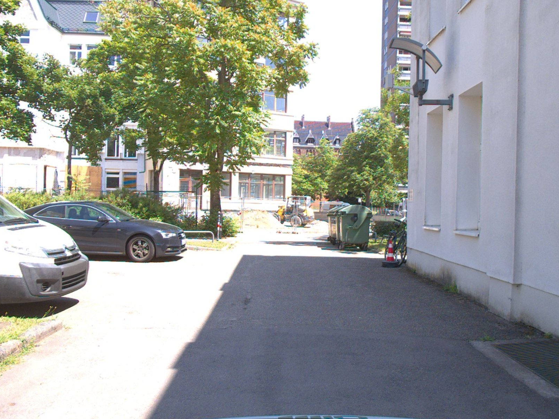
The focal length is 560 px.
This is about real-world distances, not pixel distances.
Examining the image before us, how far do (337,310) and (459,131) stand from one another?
3.94m

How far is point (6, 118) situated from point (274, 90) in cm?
1187

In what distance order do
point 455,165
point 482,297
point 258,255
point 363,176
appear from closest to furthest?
point 482,297 < point 455,165 < point 258,255 < point 363,176

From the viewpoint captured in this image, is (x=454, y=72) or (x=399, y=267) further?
(x=399, y=267)

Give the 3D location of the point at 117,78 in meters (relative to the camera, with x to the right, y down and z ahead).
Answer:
(-7.43, -5.76, 26.05)

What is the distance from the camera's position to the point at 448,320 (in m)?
7.16

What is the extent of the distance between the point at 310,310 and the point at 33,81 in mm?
18154

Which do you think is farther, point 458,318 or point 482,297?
point 482,297

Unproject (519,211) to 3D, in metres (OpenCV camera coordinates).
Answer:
(3.06, 0.03, 7.12)

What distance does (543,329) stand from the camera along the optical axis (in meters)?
6.62

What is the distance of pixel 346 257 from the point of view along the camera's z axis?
1566 cm

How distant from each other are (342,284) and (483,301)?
270 centimetres

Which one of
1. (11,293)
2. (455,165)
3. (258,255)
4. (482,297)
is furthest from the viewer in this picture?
(258,255)

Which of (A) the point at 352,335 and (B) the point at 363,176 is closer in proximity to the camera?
(A) the point at 352,335

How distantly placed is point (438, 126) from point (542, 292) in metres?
5.69

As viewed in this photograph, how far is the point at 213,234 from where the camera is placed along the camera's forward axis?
24.6m

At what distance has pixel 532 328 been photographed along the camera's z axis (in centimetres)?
671

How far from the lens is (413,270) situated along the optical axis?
12.6 m

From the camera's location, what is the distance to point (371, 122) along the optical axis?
65.4 m

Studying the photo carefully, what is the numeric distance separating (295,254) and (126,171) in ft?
141

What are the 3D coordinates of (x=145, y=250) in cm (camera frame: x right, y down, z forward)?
(-319, 94, 1349)

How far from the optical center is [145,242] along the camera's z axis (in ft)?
44.2

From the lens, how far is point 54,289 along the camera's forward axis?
7.28 m
